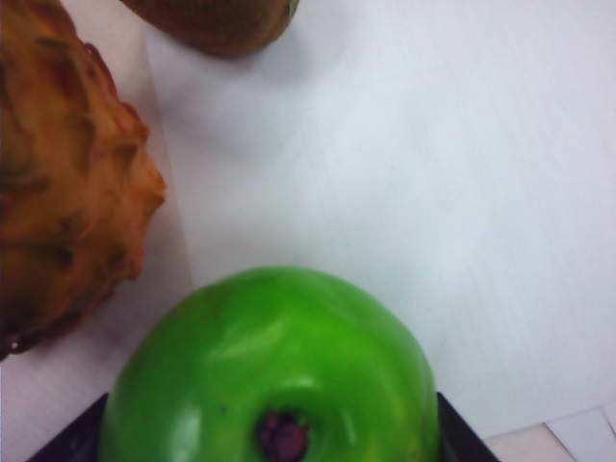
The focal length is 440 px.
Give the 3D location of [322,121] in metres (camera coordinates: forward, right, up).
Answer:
(0.167, 0.004, 0.041)

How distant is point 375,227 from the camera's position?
0.159 m

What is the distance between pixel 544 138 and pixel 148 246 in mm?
153

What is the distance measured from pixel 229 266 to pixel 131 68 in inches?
3.42

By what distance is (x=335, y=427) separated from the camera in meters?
0.077

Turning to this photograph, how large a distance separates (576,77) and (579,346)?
0.105 metres

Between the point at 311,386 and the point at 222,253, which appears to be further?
the point at 222,253

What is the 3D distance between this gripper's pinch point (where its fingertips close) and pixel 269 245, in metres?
0.068

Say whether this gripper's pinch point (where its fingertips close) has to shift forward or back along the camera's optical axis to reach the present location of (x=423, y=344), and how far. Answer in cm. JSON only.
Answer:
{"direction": "forward", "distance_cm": 5.4}

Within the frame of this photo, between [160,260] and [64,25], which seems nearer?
[64,25]

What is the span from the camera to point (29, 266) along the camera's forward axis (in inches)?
3.26

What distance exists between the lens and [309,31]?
0.176m

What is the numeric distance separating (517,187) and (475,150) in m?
0.020

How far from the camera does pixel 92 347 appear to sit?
146mm

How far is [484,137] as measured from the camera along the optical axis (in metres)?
0.169

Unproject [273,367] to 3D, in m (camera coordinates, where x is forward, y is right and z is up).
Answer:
(0.078, -0.007, -0.025)

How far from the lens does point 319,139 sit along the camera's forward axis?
0.544 ft

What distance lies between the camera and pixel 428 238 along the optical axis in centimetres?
15.8

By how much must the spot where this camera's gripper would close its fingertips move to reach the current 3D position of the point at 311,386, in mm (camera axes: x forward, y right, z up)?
(-18, 9, 9)

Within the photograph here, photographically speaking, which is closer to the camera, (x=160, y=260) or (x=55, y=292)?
(x=55, y=292)

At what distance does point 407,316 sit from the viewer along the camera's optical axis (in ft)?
0.498

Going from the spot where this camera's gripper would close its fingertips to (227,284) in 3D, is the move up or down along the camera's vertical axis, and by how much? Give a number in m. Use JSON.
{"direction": "up", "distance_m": 0.025}

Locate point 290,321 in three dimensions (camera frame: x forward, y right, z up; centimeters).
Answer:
(8.4, -0.4, -1.8)
